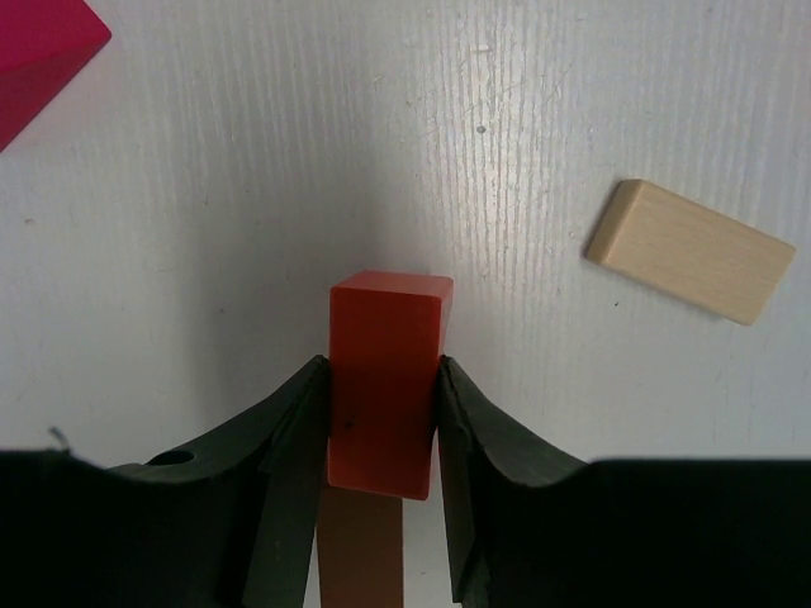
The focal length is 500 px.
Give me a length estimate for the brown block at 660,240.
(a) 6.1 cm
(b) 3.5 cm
(a)

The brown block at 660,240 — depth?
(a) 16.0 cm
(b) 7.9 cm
(a)

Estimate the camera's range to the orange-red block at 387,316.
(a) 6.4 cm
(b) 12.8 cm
(b)

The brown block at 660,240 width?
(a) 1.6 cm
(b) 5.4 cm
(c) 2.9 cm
(c)

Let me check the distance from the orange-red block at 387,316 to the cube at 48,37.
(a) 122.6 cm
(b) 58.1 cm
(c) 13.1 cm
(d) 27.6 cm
(c)

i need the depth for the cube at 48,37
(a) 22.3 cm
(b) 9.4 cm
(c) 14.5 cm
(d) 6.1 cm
(c)

